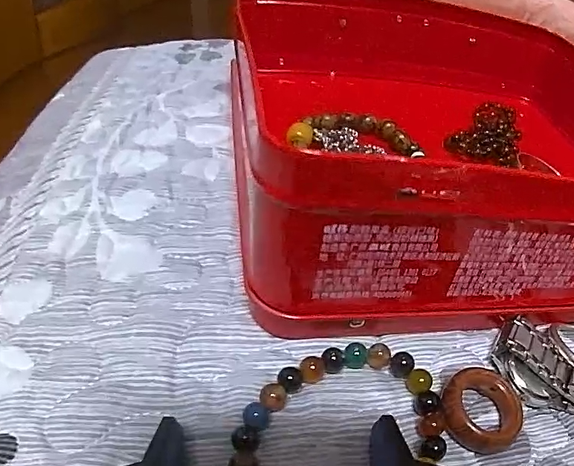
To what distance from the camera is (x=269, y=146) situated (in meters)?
0.105

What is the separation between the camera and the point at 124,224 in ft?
0.594

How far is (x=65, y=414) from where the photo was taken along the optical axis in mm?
117

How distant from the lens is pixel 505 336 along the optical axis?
0.144 meters

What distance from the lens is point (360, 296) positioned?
13.5cm

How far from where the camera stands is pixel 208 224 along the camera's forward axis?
0.607ft

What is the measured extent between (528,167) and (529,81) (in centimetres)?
14.1

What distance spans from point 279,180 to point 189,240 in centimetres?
7.8

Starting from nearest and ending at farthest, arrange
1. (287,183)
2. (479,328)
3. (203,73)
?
(287,183) < (479,328) < (203,73)

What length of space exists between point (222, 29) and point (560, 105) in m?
1.863

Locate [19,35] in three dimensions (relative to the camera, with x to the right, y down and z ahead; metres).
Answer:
(-0.954, -0.770, 1.361)

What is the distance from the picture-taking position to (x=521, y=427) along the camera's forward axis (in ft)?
0.398

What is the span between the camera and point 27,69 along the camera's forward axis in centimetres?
147.6

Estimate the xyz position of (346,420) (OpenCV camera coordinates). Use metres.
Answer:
(0.018, 0.054, 0.125)

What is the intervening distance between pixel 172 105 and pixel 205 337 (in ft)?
0.558

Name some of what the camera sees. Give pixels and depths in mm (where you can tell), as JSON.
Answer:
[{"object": "watch", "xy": [567, 379], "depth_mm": 134}, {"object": "multicoloured bracelet", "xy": [329, 442]}]

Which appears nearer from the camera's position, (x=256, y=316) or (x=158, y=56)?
(x=256, y=316)

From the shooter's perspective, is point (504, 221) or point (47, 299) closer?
point (504, 221)
